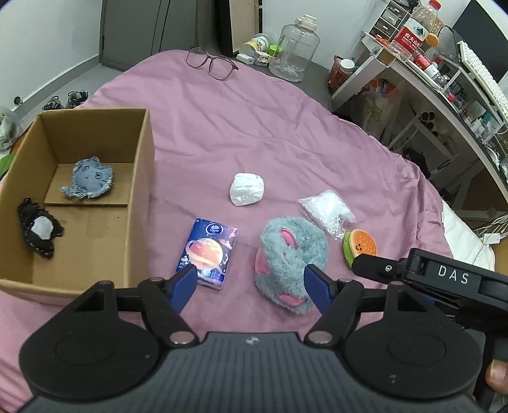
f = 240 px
Query: If the grey furry plush at column 290, row 254 should be pushed toward the blue tissue pack, do the fingers go on its right or left side in the camera image?
Result: right
Query: If the image were flipped horizontally, which would be further left, the white wad or the burger plush at column 360, row 246?
Result: the burger plush
Query: Switching this landscape shot to portrait by rotating it 90 degrees to the right, is the white wad below or above the burger plush at column 360, row 246?
Result: above
Query: Which side edge, right or left, would the cardboard box at column 139, row 178 leave the frame through if it took the shortest horizontal path out?
Result: left
